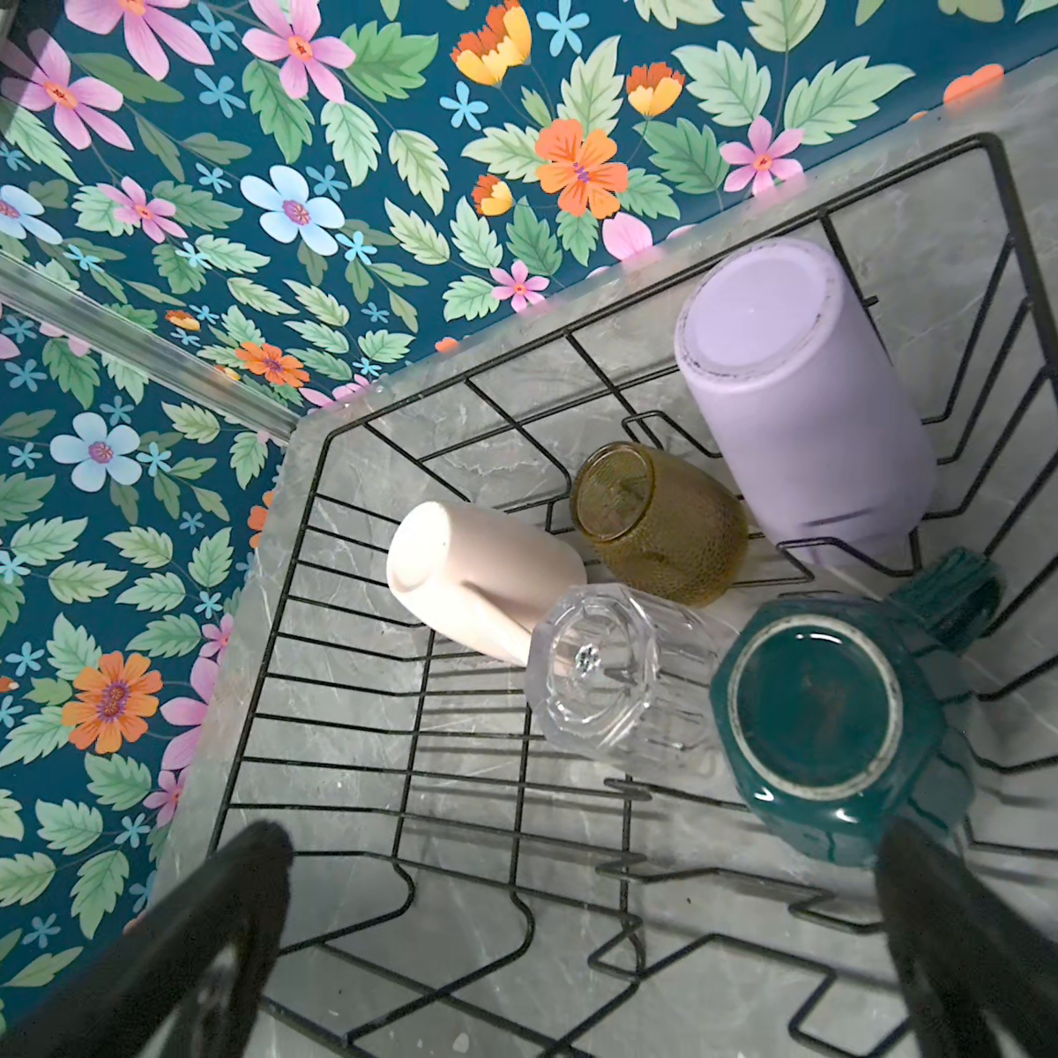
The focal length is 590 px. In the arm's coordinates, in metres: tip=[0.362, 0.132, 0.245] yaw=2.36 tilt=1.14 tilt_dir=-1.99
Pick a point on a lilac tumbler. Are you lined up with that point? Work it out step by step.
Lilac tumbler: pixel (802, 398)
Where the gripper would land if lowered vertically: (809, 867)
Error right in the image ≈ 0.034 m
Error up in the image ≈ 0.127 m
Image right, in the arm's axes = (cos(yaw), sin(yaw)) = (cos(2.36), sin(2.36)) = (-0.710, 0.704)
Image up, in the arm's axes = (-sin(yaw), cos(yaw)) = (-0.704, -0.710)
Move = error right · image right + error up · image up = 0.034 · (-0.710, 0.704) + 0.127 · (-0.704, -0.710) = (-0.114, -0.066) m
New position = tip + move = (0.362, 0.132) + (-0.114, -0.066) = (0.248, 0.066) m
Length of the move = √((-0.114)² + (-0.066)²) = 0.132 m
Lined up (within 0.02 m)? 0.132 ≥ 0.02, so no
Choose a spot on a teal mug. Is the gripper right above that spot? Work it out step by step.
Teal mug: pixel (844, 699)
Where the gripper would land if lowered vertically: (809, 867)
Error right in the image ≈ 0.025 m
Error up in the image ≈ 0.037 m
Image right, in the arm's axes = (cos(yaw), sin(yaw)) = (cos(2.36), sin(2.36)) = (-0.710, 0.704)
Image up, in the arm's axes = (-sin(yaw), cos(yaw)) = (-0.704, -0.710)
Move = error right · image right + error up · image up = 0.025 · (-0.710, 0.704) + 0.037 · (-0.704, -0.710) = (-0.044, -0.009) m
New position = tip + move = (0.362, 0.132) + (-0.044, -0.009) = (0.318, 0.123) m
Length of the move = √((-0.044)² + (-0.009)²) = 0.045 m
Lined up (within 0.02 m)? 0.045 ≥ 0.02, so no
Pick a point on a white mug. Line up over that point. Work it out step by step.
White mug: pixel (479, 575)
Where the gripper would land if lowered vertically: (809, 867)
Error right in the image ≈ -0.146 m
Error up in the image ≈ 0.130 m
Image right, in the arm's axes = (cos(yaw), sin(yaw)) = (cos(2.36), sin(2.36)) = (-0.710, 0.704)
Image up, in the arm's axes = (-sin(yaw), cos(yaw)) = (-0.704, -0.710)
Move = error right · image right + error up · image up = -0.146 · (-0.710, 0.704) + 0.130 · (-0.704, -0.710) = (0.012, -0.195) m
New position = tip + move = (0.362, 0.132) + (0.012, -0.195) = (0.374, -0.063) m
Length of the move = √(0.012² + (-0.195)²) = 0.195 m
Lined up already (within 0.02 m)? 0.195 ≥ 0.02, so no
